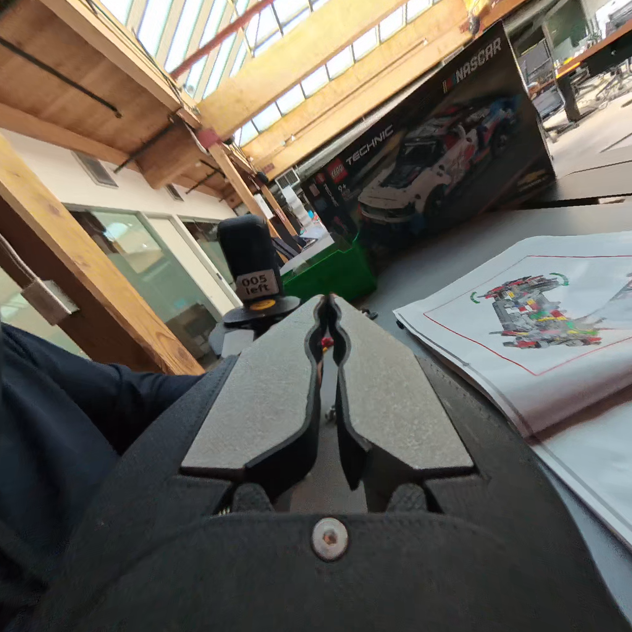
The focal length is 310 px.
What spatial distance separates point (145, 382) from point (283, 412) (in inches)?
18.25

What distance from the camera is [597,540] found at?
0.115 metres

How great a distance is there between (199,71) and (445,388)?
655.1 cm

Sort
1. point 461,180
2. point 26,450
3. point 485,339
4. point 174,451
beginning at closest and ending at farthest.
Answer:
point 174,451, point 485,339, point 26,450, point 461,180

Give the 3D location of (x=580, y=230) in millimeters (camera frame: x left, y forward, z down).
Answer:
(-295, 332, -94)

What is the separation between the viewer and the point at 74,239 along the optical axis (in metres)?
0.981

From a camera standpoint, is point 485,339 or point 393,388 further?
point 485,339

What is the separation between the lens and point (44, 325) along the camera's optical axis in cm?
285.2

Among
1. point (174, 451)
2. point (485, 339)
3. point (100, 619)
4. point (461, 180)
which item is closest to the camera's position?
point (100, 619)

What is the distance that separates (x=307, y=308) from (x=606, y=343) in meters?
0.180

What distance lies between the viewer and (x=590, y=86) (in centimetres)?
469.5

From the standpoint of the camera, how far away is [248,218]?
273 millimetres

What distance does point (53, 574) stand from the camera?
256mm

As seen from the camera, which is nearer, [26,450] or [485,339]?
[485,339]

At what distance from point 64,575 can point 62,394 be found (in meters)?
0.411

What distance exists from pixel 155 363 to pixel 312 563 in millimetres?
1073

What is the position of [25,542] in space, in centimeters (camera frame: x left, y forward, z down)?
(24.0, 26.0, 18.9)

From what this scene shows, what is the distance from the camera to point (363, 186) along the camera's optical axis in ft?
2.300

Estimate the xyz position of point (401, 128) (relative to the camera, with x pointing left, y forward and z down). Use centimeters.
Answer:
(-17.1, 60.8, -36.6)

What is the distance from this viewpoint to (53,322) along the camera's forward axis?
889 mm

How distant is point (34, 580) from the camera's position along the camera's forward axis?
0.811 feet

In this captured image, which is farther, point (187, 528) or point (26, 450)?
point (26, 450)

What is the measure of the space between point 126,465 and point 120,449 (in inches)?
17.85
